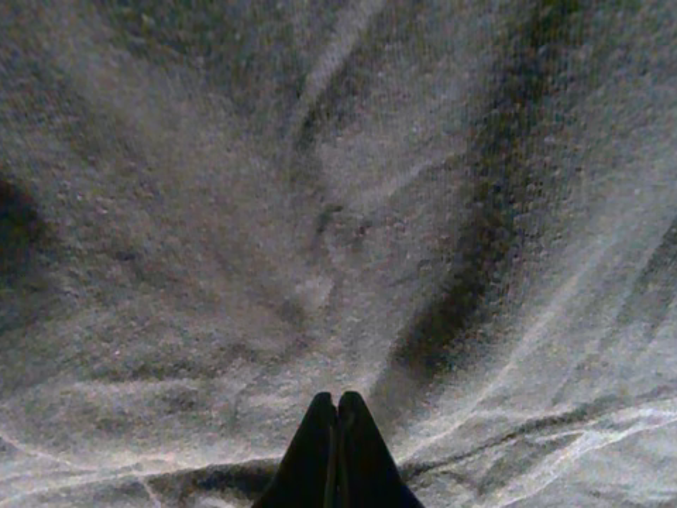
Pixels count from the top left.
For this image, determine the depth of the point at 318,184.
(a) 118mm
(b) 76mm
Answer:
b
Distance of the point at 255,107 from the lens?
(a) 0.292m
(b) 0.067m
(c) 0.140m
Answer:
b
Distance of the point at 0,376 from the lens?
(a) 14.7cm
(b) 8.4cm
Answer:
b
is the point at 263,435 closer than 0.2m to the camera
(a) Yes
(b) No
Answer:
a
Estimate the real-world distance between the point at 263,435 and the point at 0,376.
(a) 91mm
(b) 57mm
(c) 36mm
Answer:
b
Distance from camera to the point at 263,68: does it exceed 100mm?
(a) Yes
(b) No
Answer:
b
